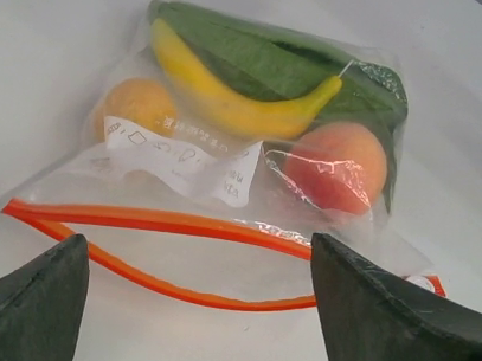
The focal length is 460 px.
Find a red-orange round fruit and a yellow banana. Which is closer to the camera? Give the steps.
Red-orange round fruit: pixel (335, 165), depth ~ 30.7 cm
Yellow banana: pixel (245, 117), depth ~ 35.4 cm
Comparison: 30.7 < 35.4
Closer to the camera: red-orange round fruit
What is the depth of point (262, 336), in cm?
30.0
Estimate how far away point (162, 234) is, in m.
0.320
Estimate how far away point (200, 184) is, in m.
0.266
